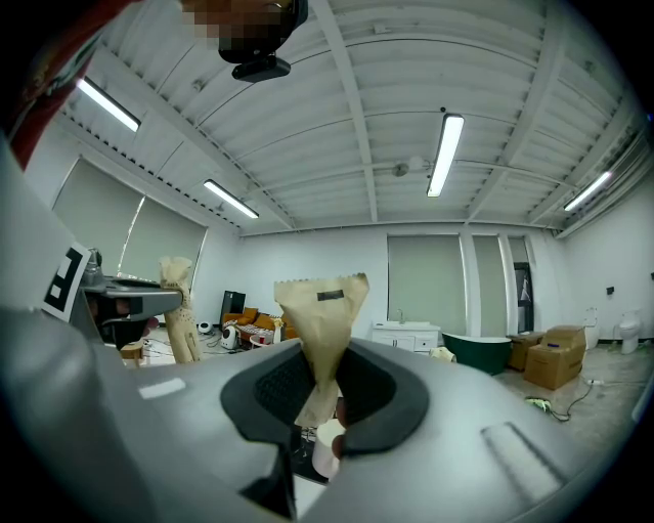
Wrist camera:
<question>Distance of the point at [439, 211] from the lens?
(A) 11.44 metres
(B) 2.52 metres
(C) 5.37 metres
(D) 24.36 metres</question>
<answer>(B)</answer>
<question>What's the distance to the point at [223, 266] from the camera position?
(A) 3.74 metres
(B) 7.41 metres</question>
<answer>(A)</answer>
<question>what depth is the point at [449, 331] at
(A) 3.86 metres
(B) 1.29 metres
(C) 2.24 metres
(D) 0.75 metres</question>
<answer>(C)</answer>
<question>am i right that the point at [314, 163] is further from camera than the point at [404, 323]
(A) No
(B) Yes</question>
<answer>(A)</answer>
<question>What's the range from the camera to the point at [442, 315]?
(A) 2.35 metres
(B) 1.65 metres</question>
<answer>(A)</answer>
<question>Give the depth of the point at [439, 281] relative to the camera.
(A) 2.52 metres
(B) 1.32 metres</question>
<answer>(A)</answer>
